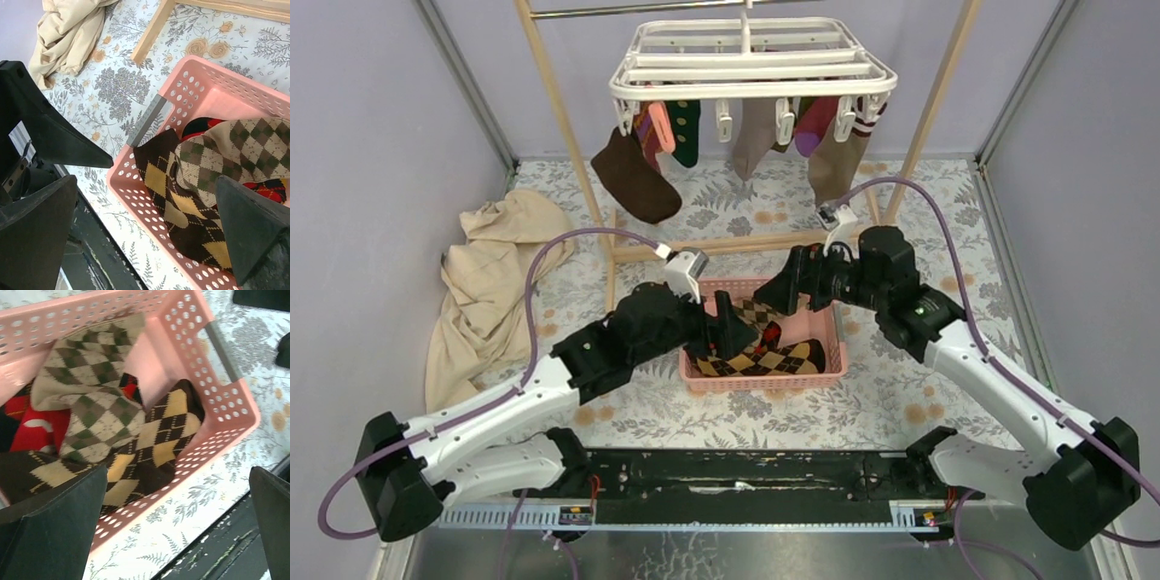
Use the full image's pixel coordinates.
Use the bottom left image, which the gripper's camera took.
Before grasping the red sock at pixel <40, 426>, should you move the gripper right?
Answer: No
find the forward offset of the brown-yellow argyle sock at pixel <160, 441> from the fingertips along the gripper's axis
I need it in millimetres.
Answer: About 134 mm
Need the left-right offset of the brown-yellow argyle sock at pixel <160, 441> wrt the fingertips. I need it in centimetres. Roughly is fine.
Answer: Left by 3 cm
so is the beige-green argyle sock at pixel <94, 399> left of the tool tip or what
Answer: Yes
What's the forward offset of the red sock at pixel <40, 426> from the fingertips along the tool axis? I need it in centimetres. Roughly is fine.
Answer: About 9 cm
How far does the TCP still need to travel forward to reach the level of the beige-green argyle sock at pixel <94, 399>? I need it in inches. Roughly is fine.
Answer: About 4 in
